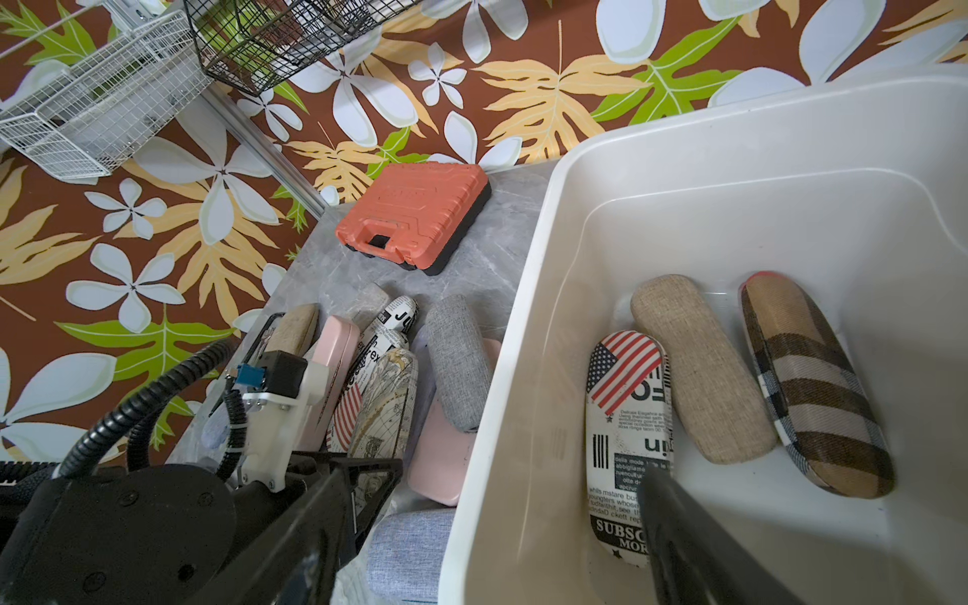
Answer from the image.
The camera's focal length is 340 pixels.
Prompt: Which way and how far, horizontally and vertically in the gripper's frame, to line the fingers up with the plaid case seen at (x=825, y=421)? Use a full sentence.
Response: Move the gripper 0.214 m to the right and 0.070 m down.

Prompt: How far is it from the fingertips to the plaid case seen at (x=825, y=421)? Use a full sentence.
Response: The gap between the jaw tips and the plaid case seen at (x=825, y=421) is about 0.245 m.

